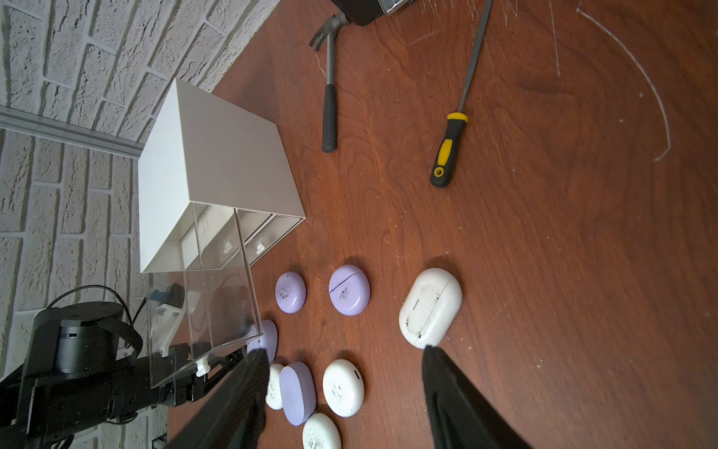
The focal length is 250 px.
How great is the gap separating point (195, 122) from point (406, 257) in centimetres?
27.4

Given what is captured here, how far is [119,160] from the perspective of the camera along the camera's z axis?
2.318 feet

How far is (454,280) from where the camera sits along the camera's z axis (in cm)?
20.5

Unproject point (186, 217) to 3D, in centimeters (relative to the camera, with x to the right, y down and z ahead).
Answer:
(-16.4, -0.2, 25.9)

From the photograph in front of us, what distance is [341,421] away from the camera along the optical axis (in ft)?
0.903

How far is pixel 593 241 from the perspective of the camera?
0.167 meters

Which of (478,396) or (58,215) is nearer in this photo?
(478,396)

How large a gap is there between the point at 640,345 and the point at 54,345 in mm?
471

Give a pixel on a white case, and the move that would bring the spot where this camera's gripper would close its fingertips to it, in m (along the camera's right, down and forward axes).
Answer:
(429,307), offset (0.067, 0.015, 0.110)

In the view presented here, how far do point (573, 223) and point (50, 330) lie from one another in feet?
1.511

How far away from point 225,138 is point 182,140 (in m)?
0.054

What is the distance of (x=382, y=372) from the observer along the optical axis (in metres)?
0.252

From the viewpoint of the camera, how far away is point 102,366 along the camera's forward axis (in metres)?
0.266

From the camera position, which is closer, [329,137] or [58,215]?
[329,137]

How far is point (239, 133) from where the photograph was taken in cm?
33.5

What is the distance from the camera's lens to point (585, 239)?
0.169 metres

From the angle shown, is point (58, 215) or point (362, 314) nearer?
point (362, 314)

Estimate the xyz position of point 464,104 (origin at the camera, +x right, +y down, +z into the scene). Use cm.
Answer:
(10.5, -9.6, 22.5)
